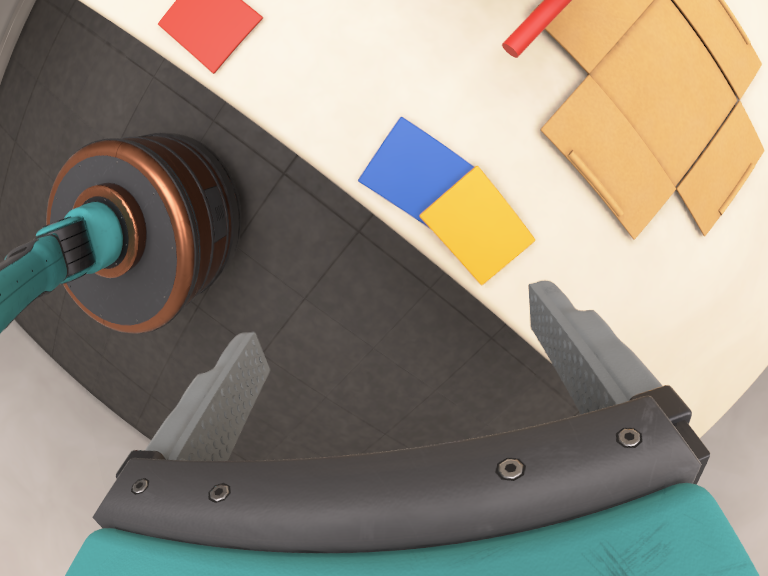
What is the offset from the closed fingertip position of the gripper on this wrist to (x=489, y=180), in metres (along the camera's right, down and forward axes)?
(0.131, -0.153, 0.315)

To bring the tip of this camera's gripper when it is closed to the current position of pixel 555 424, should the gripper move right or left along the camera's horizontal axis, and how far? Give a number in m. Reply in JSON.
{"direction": "right", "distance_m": 0.026}

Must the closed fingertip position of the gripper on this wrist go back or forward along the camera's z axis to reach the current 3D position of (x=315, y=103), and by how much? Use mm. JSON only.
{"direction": "forward", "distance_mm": 292}

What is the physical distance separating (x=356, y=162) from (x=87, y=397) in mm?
2154

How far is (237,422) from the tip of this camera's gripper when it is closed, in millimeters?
68

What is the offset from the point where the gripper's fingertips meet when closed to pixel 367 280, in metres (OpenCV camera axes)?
(-0.063, -0.044, 1.245)

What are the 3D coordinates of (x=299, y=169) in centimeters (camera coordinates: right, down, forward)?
(-28.6, -40.2, 125.0)

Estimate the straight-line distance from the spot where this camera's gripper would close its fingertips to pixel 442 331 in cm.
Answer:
134.3

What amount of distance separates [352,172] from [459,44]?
8.51 inches

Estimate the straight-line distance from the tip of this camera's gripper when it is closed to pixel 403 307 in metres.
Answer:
1.28

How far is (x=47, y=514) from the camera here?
1.05 meters

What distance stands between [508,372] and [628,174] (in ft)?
3.99

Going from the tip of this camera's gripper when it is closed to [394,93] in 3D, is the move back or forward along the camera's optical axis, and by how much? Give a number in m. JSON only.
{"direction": "forward", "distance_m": 0.286}

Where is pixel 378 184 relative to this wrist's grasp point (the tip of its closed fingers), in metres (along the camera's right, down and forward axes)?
(-0.010, -0.148, 0.326)

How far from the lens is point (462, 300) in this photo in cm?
141.7

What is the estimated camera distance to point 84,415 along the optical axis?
5.155 feet

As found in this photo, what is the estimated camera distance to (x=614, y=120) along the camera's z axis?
1.386 ft

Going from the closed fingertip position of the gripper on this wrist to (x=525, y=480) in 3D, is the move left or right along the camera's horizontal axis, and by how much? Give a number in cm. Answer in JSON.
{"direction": "right", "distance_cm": 1.8}

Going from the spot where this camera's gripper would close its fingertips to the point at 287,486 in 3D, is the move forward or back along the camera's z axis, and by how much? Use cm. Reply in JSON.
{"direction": "back", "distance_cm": 9.3}

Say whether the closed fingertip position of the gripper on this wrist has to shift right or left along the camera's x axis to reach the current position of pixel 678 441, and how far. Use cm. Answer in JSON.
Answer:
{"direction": "right", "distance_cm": 4.4}
